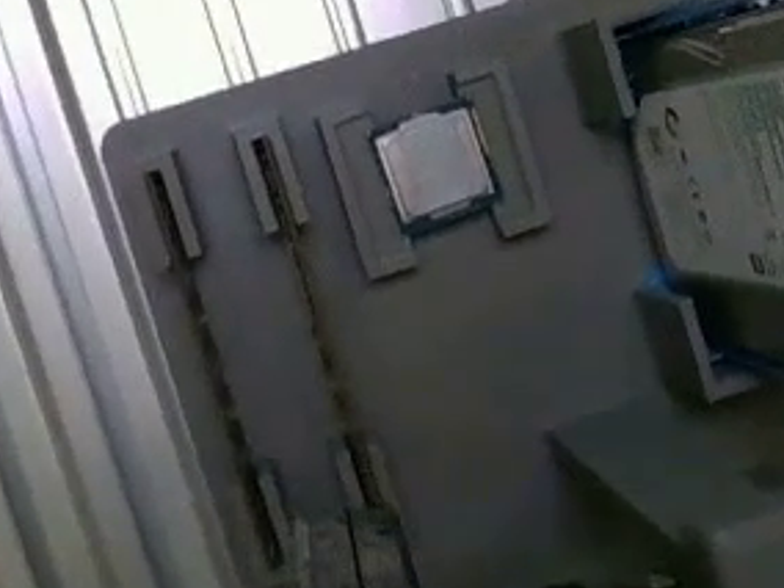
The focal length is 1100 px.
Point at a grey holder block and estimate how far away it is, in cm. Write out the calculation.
Location: (694, 374)
Edges: (638, 298), (728, 400)
Apparent size = √((728 - 638)² + (400 - 298)²) = 136 px
True size ≈ 4.5 cm
Depth = focal length · true size / apparent size = 1100 · 4.5 / 136 = 36.4 cm
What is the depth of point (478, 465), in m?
0.373
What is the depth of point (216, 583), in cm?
37.7
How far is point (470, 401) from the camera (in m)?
0.372
